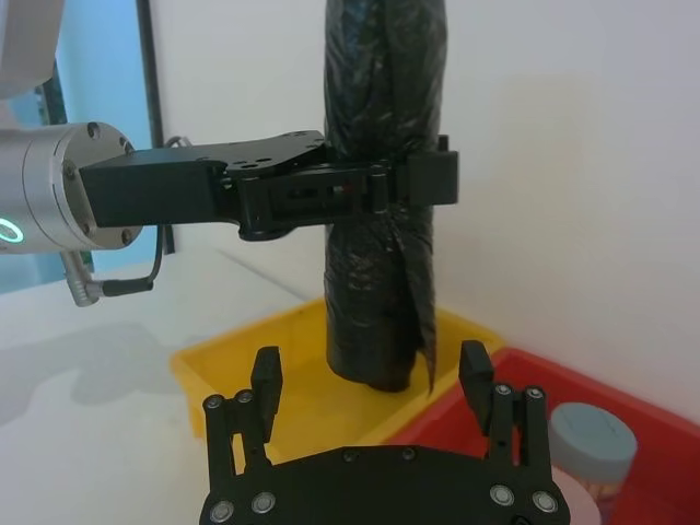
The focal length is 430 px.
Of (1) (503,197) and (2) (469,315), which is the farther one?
(2) (469,315)

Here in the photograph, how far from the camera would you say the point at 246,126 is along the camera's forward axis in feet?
2.045

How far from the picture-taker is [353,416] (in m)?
0.386

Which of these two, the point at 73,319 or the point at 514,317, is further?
the point at 73,319

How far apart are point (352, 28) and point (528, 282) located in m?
0.301

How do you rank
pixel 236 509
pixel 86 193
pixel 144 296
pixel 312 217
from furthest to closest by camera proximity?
1. pixel 144 296
2. pixel 86 193
3. pixel 312 217
4. pixel 236 509

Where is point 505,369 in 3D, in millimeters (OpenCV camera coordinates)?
(132, 92, 368)

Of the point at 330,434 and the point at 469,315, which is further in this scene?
the point at 469,315

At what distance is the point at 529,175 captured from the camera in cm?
34.9

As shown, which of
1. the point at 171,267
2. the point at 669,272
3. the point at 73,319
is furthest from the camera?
the point at 171,267

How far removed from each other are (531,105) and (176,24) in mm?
613

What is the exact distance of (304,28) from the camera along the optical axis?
493 mm

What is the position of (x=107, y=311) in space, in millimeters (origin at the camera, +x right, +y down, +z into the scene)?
(-319, 64, 558)

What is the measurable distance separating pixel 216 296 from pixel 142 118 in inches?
19.41

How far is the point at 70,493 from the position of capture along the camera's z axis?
315mm

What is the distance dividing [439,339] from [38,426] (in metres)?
0.372

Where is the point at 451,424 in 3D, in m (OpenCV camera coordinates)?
(0.073, 0.120, 0.316)

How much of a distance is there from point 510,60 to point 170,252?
29.86 inches

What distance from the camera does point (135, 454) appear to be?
350mm

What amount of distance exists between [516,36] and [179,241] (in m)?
0.734

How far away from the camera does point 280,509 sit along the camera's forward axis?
0.098 m

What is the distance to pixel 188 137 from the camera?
75.9 centimetres

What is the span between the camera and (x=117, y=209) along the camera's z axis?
17.5 centimetres
